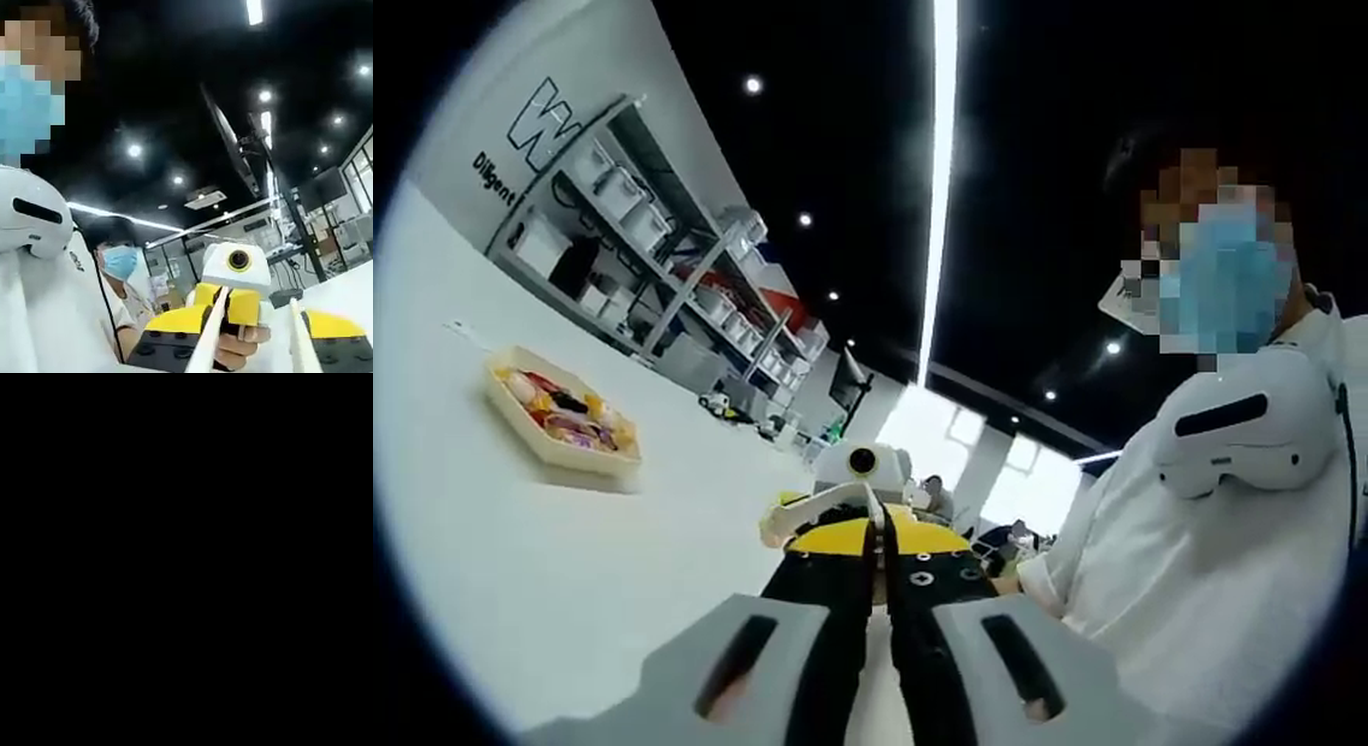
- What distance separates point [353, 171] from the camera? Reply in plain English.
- It's about 4.93 meters away.
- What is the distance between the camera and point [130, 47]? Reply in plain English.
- 2.13 meters, roughly.
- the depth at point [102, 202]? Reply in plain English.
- Around 4.74 meters.
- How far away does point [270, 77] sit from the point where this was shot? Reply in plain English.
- About 2.75 meters from the camera.
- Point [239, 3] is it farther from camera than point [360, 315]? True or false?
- True.
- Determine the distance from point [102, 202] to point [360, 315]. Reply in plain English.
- 4.85 meters or so.
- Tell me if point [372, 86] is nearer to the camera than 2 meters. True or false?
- False.
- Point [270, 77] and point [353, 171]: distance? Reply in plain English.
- That's roughly 3.73 meters.
